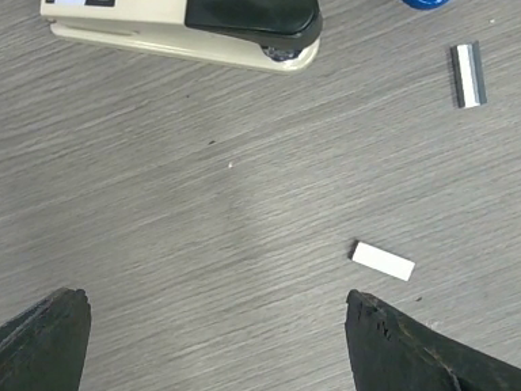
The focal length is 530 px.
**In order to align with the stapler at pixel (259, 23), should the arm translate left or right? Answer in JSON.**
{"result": "right"}

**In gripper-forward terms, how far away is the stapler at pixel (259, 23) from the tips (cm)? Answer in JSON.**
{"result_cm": 15.5}

